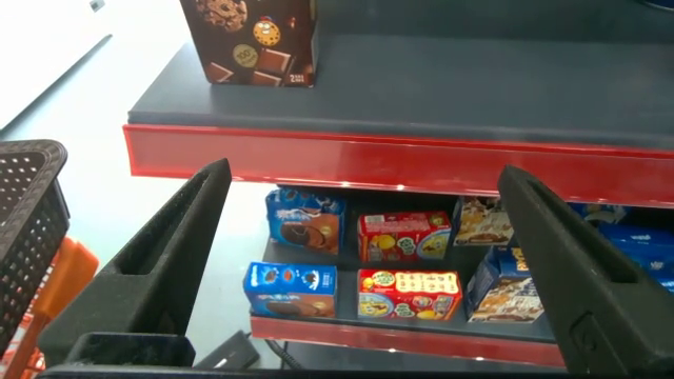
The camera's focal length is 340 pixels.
Input: Sharing only one half of the picture, left or right, which half would mostly leave out the black basket @ <34, 211>?
Output: right
Input: If you stood opposite the camera facing the lens, which side is the black basket @ <34, 211> on, left or right?
Output: right
